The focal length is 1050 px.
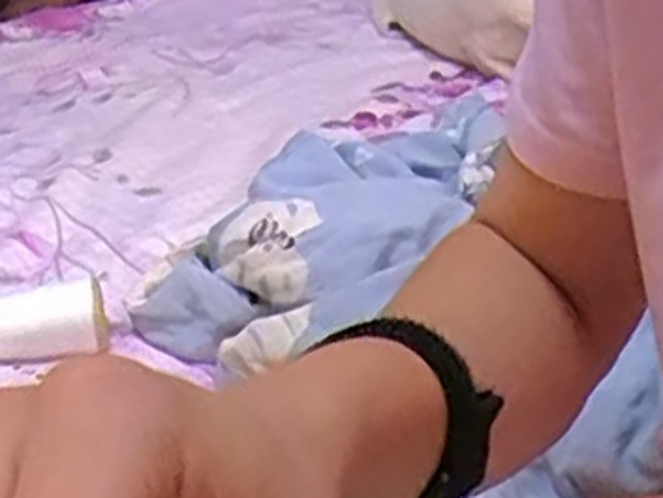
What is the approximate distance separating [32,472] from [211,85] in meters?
1.266

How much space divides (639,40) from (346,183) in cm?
52.6

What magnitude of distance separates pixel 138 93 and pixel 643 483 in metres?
0.958

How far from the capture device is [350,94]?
1.365 metres

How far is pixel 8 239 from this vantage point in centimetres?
97.9

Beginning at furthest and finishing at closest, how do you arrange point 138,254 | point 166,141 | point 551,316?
point 166,141
point 138,254
point 551,316

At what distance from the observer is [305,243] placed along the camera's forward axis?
76.1 centimetres

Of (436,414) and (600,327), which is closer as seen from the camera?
(436,414)

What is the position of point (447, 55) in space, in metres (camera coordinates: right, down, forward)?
(0.160, -0.267, 1.453)

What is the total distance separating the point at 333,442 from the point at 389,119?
1049 millimetres

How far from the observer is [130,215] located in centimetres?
102.6

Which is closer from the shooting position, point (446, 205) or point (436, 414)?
point (436, 414)

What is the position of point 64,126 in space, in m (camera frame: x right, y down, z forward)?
(-0.322, -0.148, 1.262)

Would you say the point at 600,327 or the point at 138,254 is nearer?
the point at 600,327

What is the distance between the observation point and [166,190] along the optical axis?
1.089m

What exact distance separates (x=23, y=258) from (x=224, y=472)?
0.803 metres

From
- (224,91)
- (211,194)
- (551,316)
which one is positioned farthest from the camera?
(224,91)

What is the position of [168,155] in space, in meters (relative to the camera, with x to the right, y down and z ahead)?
(-0.183, -0.105, 1.172)

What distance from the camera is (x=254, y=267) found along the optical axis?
762mm

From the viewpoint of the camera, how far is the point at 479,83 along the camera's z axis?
1425 millimetres

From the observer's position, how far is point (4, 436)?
7.19 inches

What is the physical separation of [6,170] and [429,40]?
0.602 meters

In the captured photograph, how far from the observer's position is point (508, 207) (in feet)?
1.412
